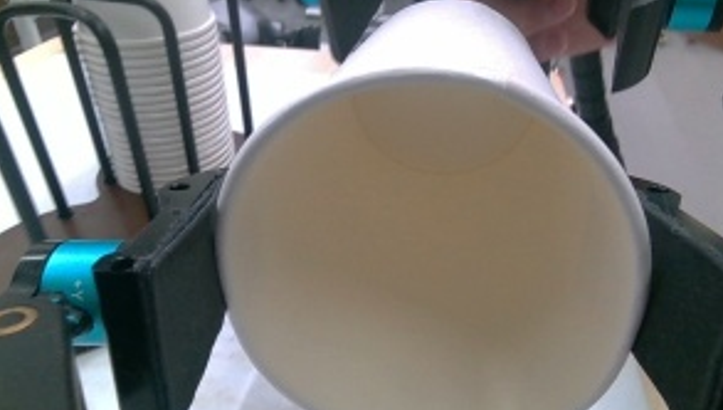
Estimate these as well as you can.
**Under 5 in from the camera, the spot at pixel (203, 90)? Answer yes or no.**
no

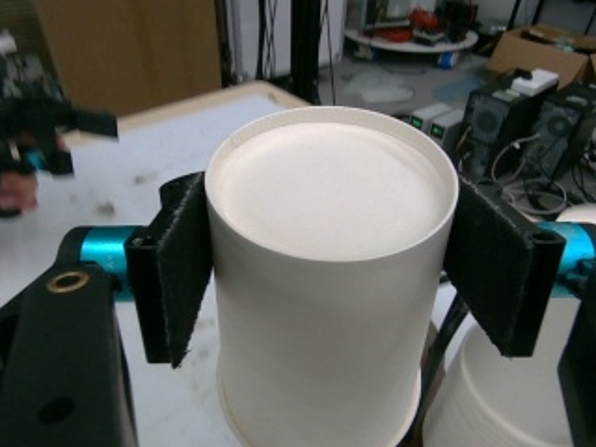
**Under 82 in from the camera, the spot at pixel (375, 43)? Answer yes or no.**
no

